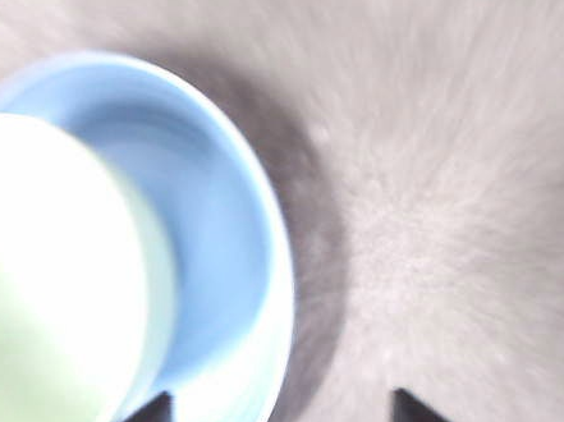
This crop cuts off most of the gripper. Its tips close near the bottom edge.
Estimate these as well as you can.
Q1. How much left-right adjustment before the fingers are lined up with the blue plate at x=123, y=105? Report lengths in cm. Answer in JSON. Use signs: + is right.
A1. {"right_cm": -6.5}

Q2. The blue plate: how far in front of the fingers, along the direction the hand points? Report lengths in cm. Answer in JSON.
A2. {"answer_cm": 14.4}

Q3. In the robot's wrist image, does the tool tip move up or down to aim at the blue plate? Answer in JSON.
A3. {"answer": "up"}

